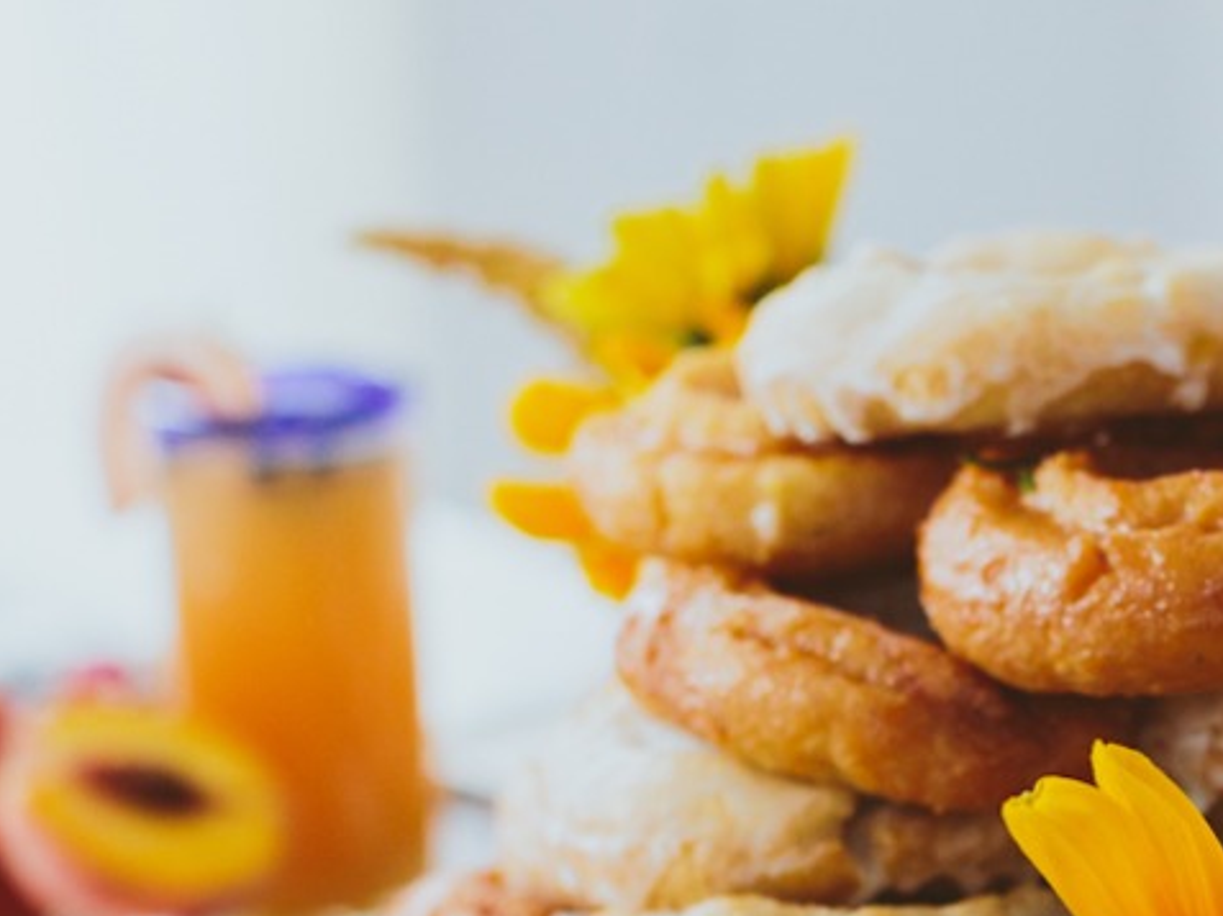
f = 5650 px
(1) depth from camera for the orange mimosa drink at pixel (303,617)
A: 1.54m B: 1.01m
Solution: A
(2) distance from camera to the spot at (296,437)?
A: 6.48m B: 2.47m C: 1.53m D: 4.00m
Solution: C
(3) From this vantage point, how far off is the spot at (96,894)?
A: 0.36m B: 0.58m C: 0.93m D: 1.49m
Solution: D
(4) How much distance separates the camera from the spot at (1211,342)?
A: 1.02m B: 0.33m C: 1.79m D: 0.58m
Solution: A
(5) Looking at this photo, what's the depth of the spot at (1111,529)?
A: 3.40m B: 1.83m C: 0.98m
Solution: C
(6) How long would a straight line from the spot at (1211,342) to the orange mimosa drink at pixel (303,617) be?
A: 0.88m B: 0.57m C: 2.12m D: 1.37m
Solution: B
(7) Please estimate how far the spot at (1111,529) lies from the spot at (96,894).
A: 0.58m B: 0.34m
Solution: A
